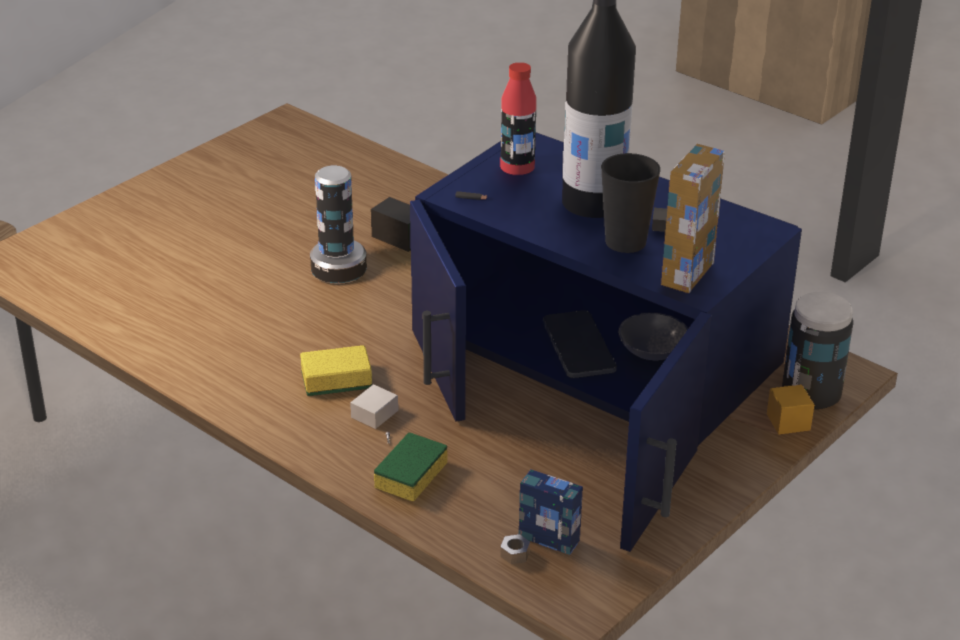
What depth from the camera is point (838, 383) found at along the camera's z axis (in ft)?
7.550

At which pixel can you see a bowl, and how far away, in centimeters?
[651,335], 242.4 centimeters

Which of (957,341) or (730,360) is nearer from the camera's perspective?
(730,360)

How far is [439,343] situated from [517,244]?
0.172 meters

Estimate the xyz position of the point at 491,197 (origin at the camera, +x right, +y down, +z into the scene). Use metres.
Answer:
(0.016, -0.168, 2.346)

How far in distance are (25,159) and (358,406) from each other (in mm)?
2462

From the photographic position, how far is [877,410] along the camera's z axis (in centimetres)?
360.4

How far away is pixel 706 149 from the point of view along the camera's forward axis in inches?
83.45

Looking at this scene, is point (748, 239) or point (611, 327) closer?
point (748, 239)

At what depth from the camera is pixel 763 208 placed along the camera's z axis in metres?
4.280

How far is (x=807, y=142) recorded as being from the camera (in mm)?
4563

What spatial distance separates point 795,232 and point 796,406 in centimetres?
23.2

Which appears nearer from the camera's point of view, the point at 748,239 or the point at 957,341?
the point at 748,239

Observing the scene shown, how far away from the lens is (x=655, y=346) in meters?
2.404

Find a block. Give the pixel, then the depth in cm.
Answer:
(392, 223), 263.5 cm

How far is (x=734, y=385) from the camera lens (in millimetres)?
2285

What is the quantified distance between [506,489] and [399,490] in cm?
13.8

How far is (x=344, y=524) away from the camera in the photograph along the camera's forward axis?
3296 mm

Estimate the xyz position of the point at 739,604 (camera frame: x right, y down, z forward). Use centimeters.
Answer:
(47.5, 52.1, 312.5)
